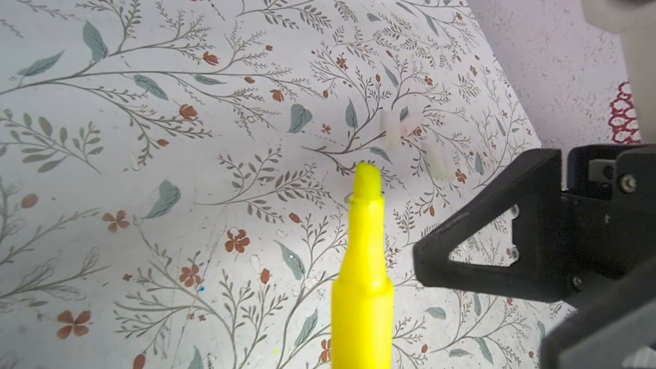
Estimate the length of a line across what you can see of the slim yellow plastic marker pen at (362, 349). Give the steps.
Real span: about 1.4 cm
Edges: (331, 349), (391, 349)
Apparent span = 391 - 331 = 60 px
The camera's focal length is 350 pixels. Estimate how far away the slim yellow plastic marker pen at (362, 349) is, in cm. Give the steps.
Depth = focal length * real span / apparent span = 350 * 1.4 / 60 = 8.2 cm
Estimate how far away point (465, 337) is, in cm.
33.1
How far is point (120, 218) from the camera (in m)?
0.20
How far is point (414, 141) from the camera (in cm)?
39.0
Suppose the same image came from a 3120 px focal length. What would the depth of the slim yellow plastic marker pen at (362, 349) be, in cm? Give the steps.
Depth = focal length * real span / apparent span = 3120 * 1.4 / 60 = 72.8 cm
